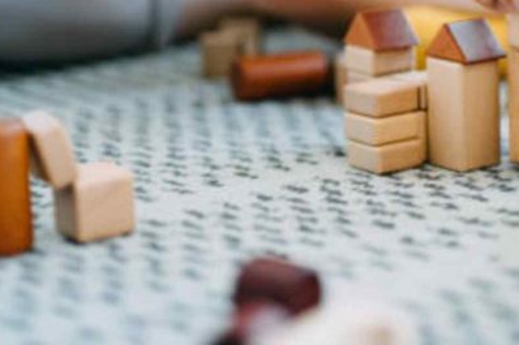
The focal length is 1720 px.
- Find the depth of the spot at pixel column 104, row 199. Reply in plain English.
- It's about 31.3 inches away.
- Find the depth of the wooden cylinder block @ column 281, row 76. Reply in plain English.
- It's about 42.2 inches away.
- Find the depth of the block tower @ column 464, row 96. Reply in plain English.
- It's about 34.9 inches away.
